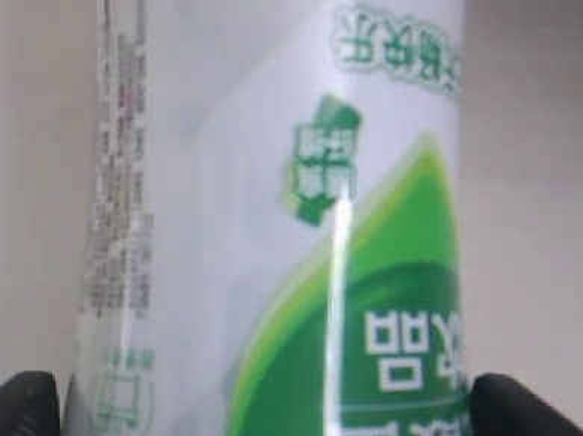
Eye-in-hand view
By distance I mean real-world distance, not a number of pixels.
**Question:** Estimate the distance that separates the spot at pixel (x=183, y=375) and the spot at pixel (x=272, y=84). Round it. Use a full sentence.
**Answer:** The vector from the spot at pixel (x=183, y=375) to the spot at pixel (x=272, y=84) has a length of 4cm.

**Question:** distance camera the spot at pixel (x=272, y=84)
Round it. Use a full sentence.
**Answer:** Along the camera's viewing axis, the spot at pixel (x=272, y=84) is 9cm out.

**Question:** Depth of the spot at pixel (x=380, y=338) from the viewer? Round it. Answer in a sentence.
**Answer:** The camera's distance to the spot at pixel (x=380, y=338) comes out to 9cm.

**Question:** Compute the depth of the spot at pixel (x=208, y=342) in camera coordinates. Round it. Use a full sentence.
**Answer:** Looking through the camera, the spot at pixel (x=208, y=342) is about 9cm away.

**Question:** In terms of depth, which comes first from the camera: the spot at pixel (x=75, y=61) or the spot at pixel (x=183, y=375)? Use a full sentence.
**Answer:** Of the spot at pixel (x=75, y=61) and the spot at pixel (x=183, y=375), the one in front from the camera's view is the spot at pixel (x=183, y=375).

